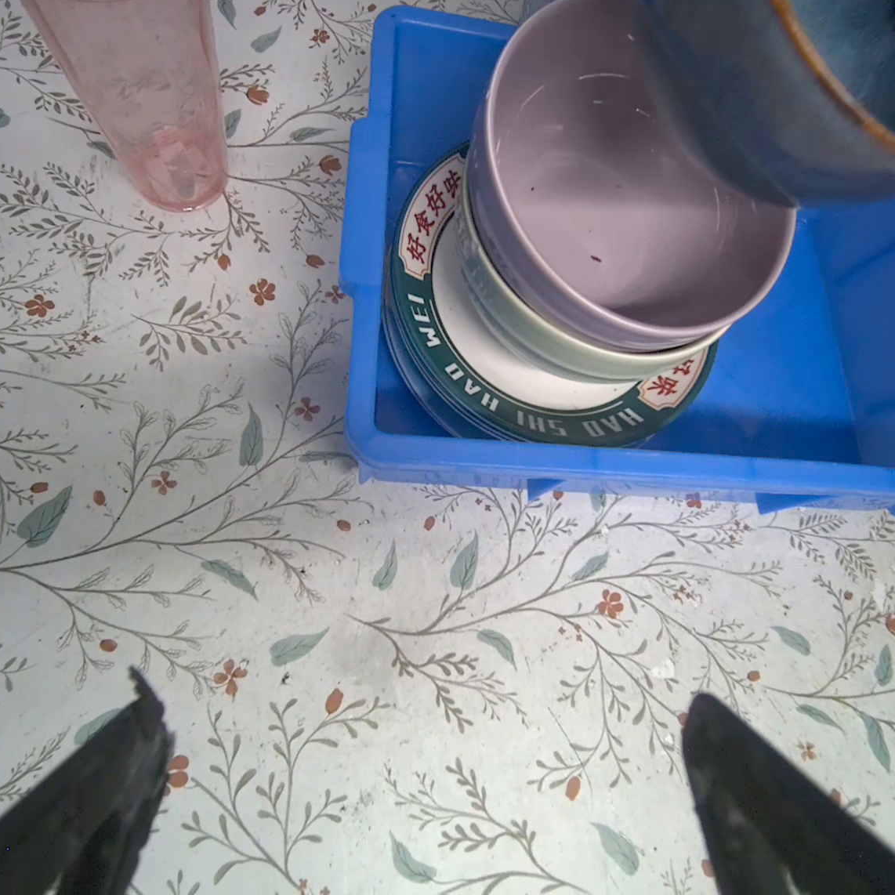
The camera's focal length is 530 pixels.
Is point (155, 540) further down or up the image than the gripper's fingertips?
up

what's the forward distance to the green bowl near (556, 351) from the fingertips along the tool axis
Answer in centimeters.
17.5 cm

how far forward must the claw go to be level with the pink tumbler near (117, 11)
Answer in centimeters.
20.7 cm

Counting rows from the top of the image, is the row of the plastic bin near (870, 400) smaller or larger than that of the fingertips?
smaller

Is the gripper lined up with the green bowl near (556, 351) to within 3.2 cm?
no

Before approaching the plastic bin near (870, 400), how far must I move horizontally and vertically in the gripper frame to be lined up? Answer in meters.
right: 0.309 m and down: 0.059 m

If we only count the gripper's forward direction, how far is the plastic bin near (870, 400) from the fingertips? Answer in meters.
0.262 m

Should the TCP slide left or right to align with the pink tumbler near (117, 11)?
left

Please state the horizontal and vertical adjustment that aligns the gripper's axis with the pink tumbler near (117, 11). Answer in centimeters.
left: 12.2 cm and up: 13.3 cm

